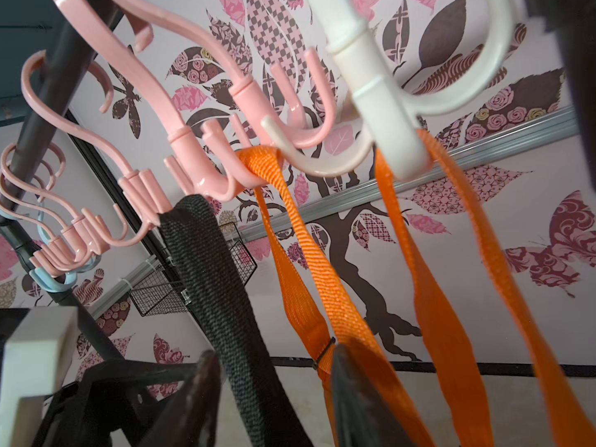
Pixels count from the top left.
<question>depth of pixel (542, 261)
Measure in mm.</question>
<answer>532 mm</answer>
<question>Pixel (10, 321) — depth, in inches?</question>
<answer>5.1 in</answer>
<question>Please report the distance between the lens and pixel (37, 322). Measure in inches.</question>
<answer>5.2 in</answer>
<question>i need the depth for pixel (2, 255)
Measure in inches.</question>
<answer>23.3 in</answer>
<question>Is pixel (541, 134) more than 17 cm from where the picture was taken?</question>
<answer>Yes</answer>
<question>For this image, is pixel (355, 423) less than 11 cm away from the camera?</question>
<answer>Yes</answer>
